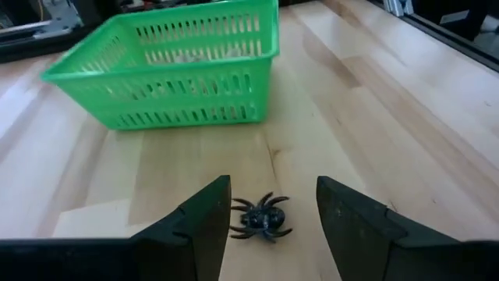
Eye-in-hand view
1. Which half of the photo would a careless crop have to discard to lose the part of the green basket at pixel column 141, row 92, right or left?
left
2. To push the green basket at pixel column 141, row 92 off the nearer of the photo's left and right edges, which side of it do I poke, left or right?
right
